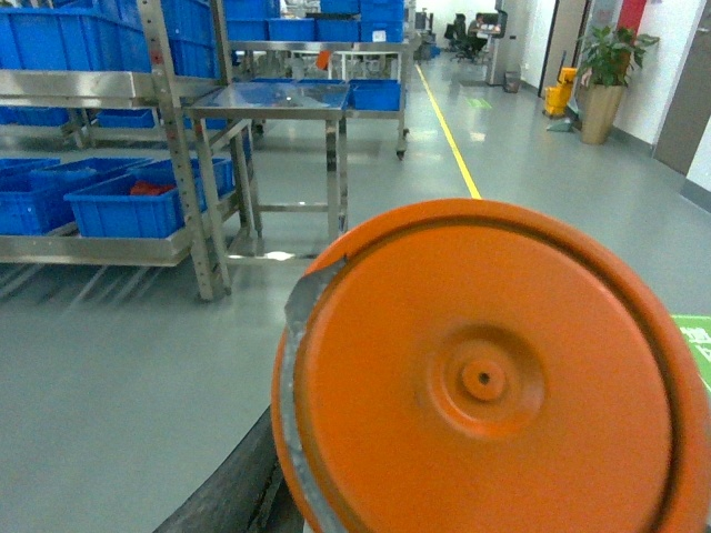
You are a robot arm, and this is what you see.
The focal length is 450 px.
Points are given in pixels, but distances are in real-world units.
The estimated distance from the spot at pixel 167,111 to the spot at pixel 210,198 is 0.35 m.
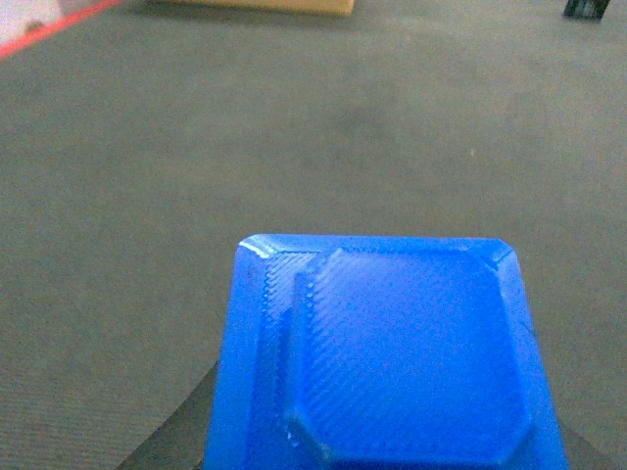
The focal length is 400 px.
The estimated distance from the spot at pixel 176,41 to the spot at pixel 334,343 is 0.77 m.
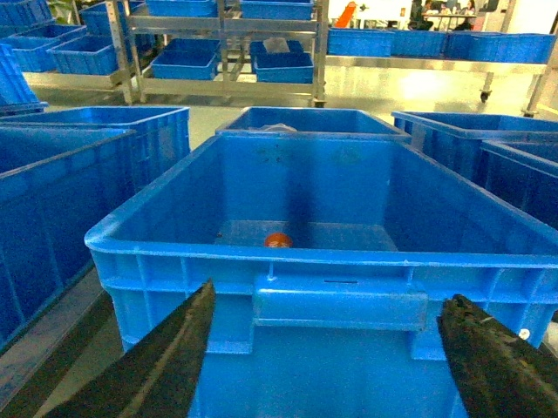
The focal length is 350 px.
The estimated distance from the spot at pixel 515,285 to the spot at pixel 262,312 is 0.16 m.
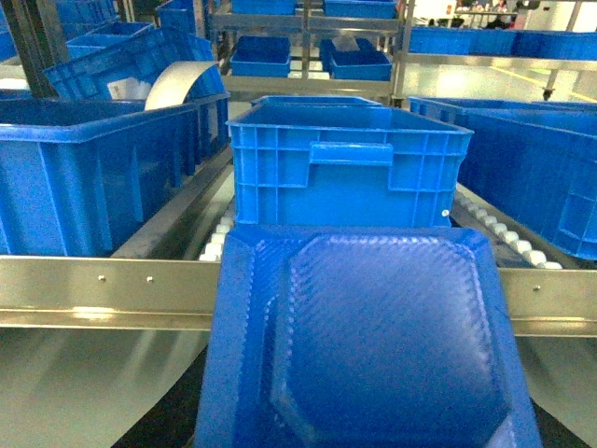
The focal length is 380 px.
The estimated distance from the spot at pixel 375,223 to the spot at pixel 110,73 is 0.71 m.
